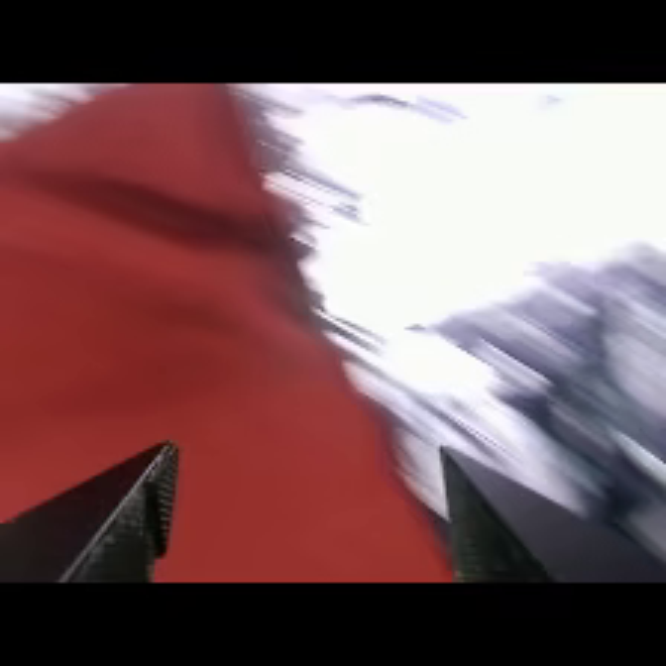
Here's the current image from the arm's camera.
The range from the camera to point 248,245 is 12.3 inches.
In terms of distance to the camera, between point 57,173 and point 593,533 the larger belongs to point 57,173.
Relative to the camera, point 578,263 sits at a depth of 10.4 inches.
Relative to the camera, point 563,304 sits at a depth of 10.7 inches.
